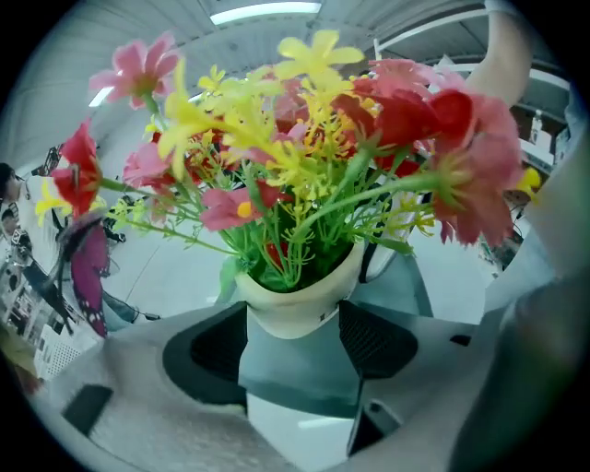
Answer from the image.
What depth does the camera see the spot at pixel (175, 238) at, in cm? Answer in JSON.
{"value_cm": 159.8}
